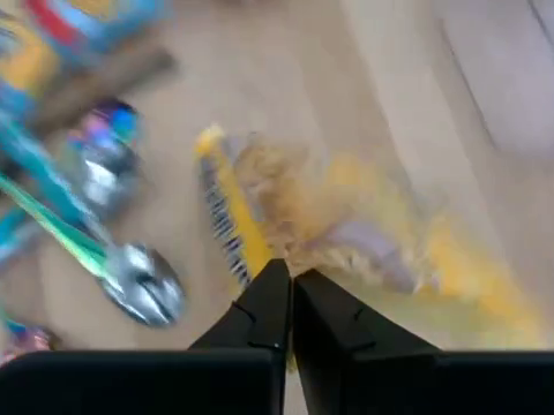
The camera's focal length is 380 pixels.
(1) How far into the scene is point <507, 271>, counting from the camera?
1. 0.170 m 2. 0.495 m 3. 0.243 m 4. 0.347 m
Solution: 3. 0.243 m
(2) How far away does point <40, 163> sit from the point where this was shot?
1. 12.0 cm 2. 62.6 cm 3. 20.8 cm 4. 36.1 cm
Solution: 3. 20.8 cm
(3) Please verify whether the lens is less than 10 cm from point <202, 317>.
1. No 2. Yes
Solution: 1. No
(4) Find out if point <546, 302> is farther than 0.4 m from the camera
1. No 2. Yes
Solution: 1. No
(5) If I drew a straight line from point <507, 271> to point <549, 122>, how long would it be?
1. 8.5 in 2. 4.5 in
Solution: 2. 4.5 in
